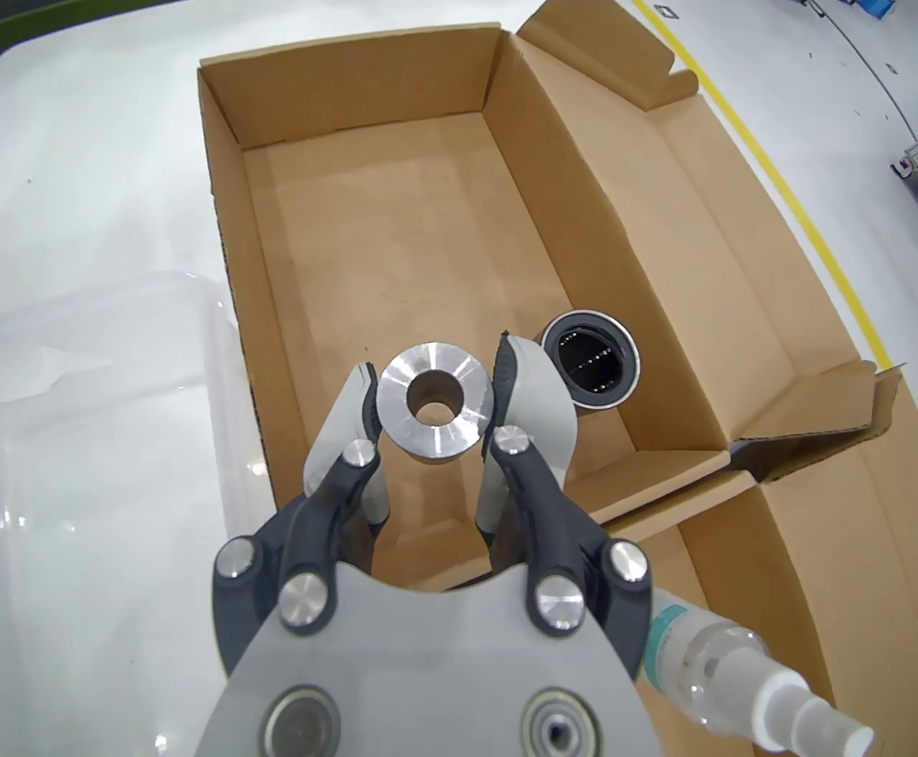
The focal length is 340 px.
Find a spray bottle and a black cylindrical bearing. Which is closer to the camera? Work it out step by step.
Spray bottle: pixel (703, 661), depth ≈ 11.1 cm
Black cylindrical bearing: pixel (594, 353), depth ≈ 17.5 cm
Depths: 11.1 < 17.5
Closer to the camera: spray bottle
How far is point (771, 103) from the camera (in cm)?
147.6
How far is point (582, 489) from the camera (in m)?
0.193
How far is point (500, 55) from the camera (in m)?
0.246
